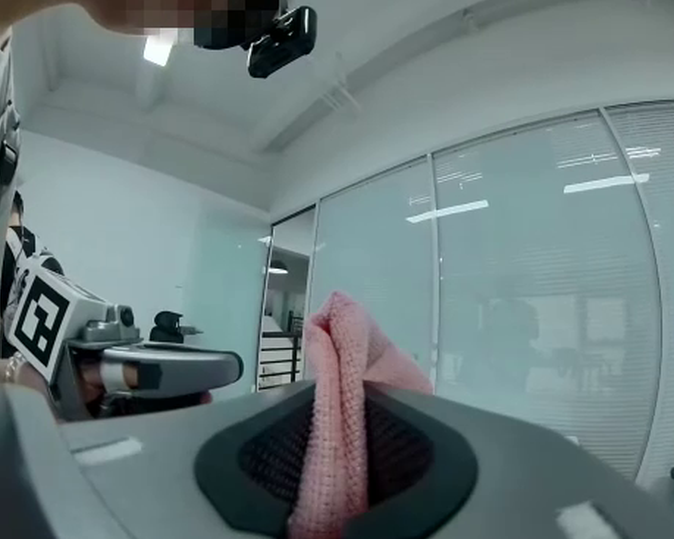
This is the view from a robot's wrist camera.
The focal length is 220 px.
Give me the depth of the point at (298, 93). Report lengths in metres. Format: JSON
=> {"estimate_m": 1.96}
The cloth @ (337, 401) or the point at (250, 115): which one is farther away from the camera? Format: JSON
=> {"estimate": "point at (250, 115)"}
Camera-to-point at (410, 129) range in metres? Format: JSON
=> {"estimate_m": 1.49}
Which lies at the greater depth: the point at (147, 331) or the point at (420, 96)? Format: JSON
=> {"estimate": "point at (147, 331)"}
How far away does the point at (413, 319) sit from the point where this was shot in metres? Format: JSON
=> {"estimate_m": 1.23}
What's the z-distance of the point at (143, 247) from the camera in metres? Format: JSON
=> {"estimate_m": 1.79}
